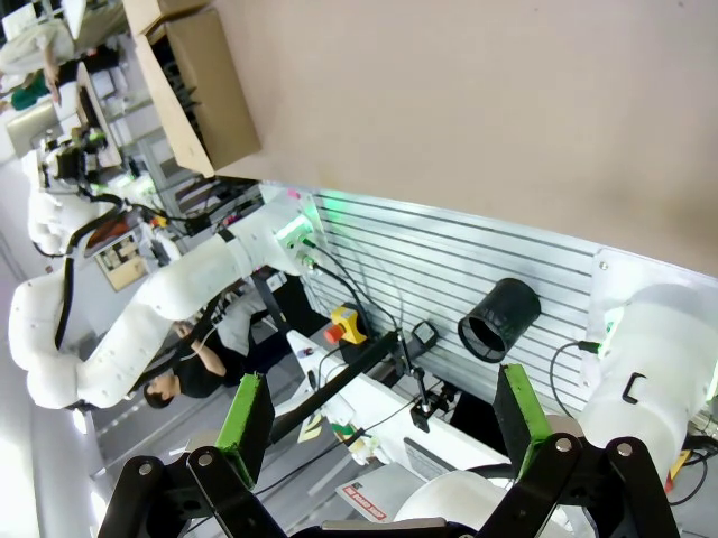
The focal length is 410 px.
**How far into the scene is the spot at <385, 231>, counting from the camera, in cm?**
73.9 cm

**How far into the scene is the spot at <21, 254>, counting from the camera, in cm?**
393.2 cm

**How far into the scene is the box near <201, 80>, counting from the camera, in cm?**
49.8 cm

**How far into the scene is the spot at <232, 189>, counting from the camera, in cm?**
251.0 cm

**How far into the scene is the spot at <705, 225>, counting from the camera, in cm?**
20.1 cm

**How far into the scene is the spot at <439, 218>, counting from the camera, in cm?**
61.8 cm

